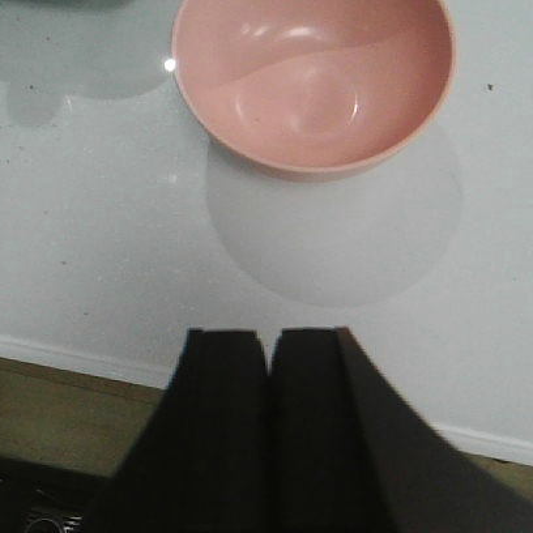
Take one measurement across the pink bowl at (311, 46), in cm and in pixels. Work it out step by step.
Real span ≈ 13.3 cm
Opposite edges: (173, 52), (452, 52)
Apparent span = 452 − 173 = 279 px
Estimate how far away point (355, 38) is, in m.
0.346
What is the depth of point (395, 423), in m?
0.081
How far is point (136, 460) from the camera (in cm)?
7.6
